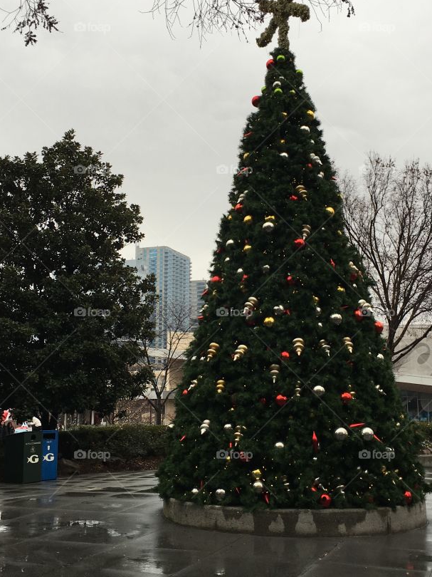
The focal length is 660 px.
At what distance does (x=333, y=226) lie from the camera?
29.9ft

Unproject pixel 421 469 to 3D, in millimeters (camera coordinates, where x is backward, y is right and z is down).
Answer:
(-8972, 2779, 2433)

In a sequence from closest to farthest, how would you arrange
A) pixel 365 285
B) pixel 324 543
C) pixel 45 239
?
pixel 324 543 < pixel 365 285 < pixel 45 239

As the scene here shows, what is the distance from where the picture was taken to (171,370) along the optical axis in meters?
40.3

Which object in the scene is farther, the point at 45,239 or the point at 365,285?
the point at 45,239

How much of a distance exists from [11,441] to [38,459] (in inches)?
32.4

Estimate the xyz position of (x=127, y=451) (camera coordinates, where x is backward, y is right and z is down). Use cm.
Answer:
(-2032, -271, 495)

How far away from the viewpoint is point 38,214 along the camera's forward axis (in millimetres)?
19126

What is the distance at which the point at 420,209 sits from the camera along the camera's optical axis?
23.1m

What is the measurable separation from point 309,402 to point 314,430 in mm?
340

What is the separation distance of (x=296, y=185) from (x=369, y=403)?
3.13m

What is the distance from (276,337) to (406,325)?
1566cm

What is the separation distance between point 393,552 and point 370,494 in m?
1.08

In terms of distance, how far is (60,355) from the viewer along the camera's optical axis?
57.8 ft

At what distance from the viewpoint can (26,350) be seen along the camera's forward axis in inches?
692

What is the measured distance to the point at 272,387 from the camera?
8.28m

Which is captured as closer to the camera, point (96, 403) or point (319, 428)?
point (319, 428)

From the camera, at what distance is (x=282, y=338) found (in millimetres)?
8468

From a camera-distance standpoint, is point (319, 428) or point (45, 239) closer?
point (319, 428)

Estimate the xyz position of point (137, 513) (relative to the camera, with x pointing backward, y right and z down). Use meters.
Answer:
(-9.87, -1.17, 3.33)

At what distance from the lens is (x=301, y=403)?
8057mm

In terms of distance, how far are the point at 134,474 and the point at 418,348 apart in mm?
62436

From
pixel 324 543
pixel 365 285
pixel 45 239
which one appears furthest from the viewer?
pixel 45 239
